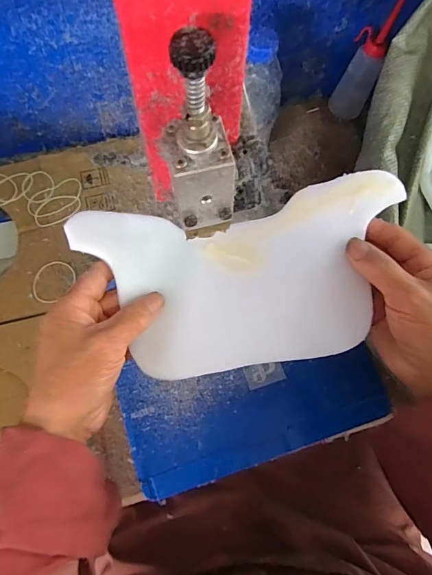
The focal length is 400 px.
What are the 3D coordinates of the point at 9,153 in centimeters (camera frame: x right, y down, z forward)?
(-30.4, -19.8, 59.6)

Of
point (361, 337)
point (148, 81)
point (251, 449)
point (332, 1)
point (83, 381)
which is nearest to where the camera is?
point (148, 81)

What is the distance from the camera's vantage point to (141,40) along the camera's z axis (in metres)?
0.178

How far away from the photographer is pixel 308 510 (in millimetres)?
515

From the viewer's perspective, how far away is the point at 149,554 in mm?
494

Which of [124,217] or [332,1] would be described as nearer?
[124,217]

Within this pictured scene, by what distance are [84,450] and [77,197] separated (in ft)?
1.336

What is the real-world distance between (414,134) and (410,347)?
0.826ft

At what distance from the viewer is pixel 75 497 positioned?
0.251m

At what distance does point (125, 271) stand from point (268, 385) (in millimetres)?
246

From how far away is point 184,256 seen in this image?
0.325 meters

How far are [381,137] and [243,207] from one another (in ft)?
0.652

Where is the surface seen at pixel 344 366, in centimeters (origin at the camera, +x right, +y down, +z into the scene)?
(15.4, 9.5, 48.3)

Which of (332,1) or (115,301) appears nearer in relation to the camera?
(115,301)

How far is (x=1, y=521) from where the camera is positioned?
9.04 inches

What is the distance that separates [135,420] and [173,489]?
85 millimetres

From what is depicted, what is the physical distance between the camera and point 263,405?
47.5cm

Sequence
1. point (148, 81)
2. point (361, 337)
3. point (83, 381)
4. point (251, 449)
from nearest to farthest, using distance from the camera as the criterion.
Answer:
point (148, 81), point (83, 381), point (361, 337), point (251, 449)

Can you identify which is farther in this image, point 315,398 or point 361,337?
point 315,398

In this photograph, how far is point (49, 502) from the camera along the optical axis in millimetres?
239

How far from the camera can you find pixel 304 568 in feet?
1.359

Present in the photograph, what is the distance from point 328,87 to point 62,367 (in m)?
0.588

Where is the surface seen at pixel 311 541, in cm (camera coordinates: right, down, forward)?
(11.5, 30.6, 48.4)
